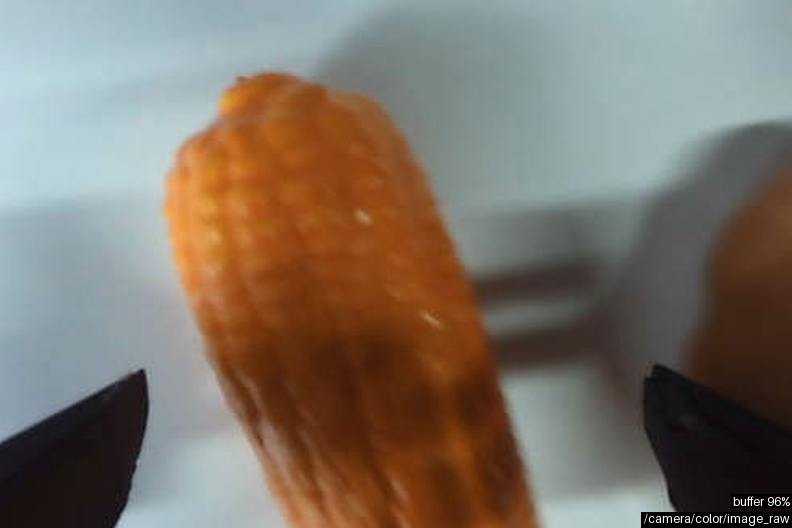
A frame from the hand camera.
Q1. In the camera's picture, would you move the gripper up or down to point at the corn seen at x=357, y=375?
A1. up

